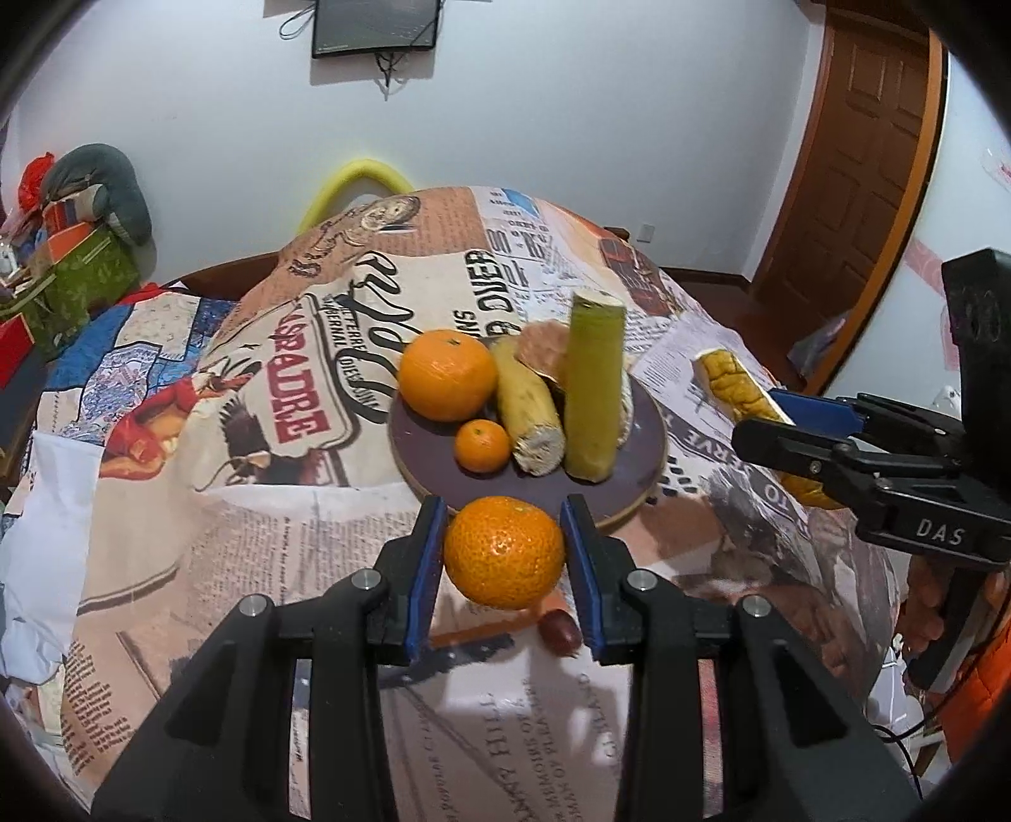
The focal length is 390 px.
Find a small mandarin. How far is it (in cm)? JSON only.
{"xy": [482, 444], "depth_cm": 23.1}
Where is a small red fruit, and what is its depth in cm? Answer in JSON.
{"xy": [560, 630], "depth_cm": 16.7}
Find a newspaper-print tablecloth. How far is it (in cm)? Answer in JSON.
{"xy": [285, 519], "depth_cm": 19.5}
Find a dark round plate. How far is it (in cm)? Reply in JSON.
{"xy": [421, 443], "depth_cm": 25.1}
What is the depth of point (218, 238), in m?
1.056
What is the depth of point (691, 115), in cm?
121.3
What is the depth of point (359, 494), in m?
0.220
